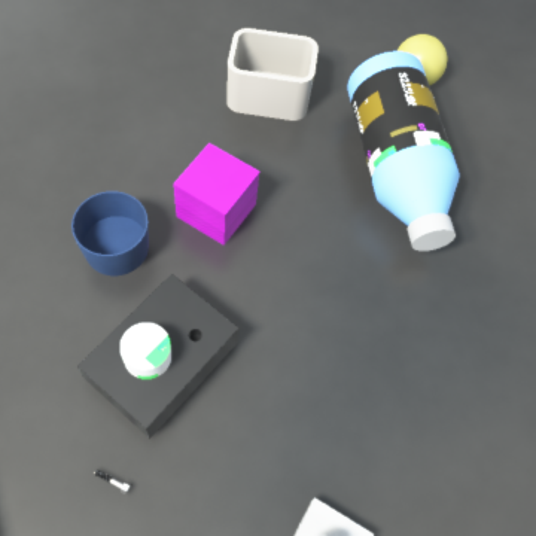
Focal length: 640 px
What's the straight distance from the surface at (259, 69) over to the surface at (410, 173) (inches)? 7
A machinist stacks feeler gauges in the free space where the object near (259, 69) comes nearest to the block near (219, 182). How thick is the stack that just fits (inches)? 3
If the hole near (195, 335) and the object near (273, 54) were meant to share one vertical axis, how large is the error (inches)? 9
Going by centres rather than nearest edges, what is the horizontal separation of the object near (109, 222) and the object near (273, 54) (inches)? 7
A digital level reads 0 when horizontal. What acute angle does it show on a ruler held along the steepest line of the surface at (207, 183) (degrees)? 0
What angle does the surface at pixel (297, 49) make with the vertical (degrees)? 0
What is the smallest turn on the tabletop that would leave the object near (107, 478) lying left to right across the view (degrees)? 24
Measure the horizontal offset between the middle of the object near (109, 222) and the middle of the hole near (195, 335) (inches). 4
